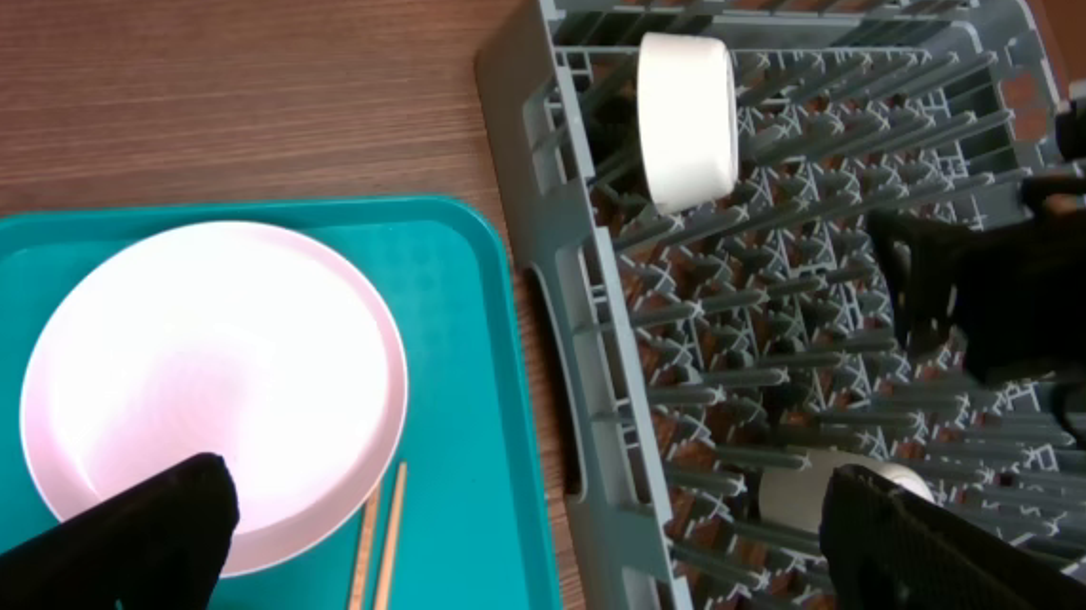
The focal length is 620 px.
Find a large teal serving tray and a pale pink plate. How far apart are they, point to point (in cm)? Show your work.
Large teal serving tray: pixel (476, 552), depth ≈ 37.7 cm
Pale pink plate: pixel (217, 350), depth ≈ 34.3 cm
Difference across the image ≈ 19.0 cm
Depth difference = 37.7 − 34.3 = 3.4 cm
Distance = √(difference across the image² + depth difference²) = √(19.0² + 3.4²) = 19.3 cm
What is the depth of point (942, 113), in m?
0.615
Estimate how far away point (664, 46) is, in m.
0.361
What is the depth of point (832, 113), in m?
0.551
